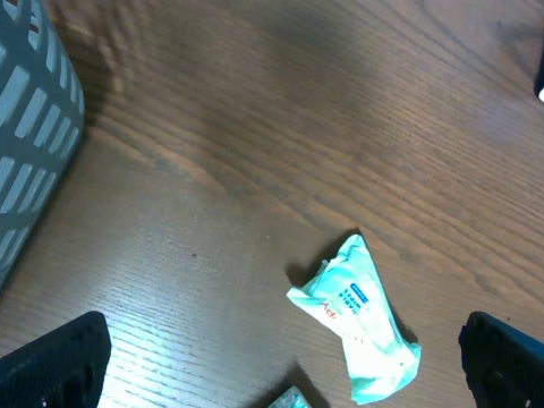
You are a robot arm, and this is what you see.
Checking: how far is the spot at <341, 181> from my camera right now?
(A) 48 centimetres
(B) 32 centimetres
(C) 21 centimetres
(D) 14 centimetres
(B)

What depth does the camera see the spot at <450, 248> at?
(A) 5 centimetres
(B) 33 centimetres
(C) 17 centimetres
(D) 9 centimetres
(B)

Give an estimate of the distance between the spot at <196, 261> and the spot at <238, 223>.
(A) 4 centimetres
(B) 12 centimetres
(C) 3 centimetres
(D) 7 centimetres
(A)

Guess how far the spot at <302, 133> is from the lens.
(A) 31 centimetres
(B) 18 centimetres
(A)

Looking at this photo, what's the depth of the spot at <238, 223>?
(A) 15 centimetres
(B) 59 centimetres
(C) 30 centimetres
(C)

